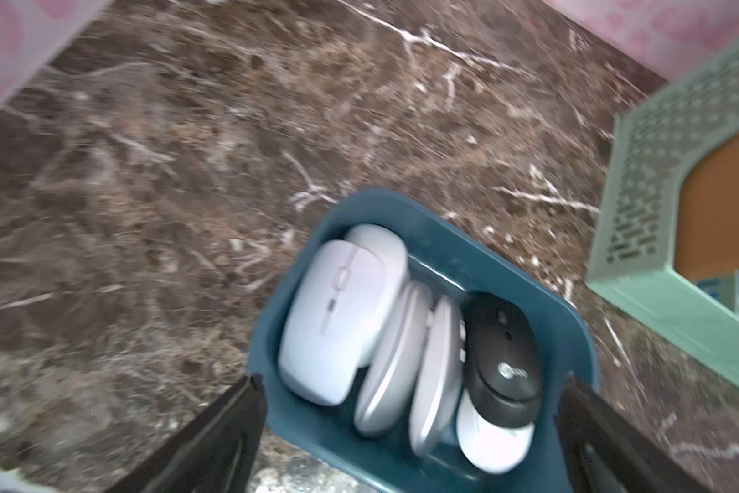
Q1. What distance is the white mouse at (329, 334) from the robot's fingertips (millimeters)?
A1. Approximately 121 millimeters.

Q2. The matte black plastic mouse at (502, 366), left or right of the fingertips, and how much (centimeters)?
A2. 6.9 centimeters right.

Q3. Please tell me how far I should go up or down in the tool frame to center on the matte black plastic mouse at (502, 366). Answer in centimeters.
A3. 10.6 centimeters down.

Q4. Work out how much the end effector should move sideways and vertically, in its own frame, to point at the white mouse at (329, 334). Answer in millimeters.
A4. 53 millimeters left / 67 millimeters down.

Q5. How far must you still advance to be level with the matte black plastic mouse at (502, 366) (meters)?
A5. Approximately 0.093 meters.

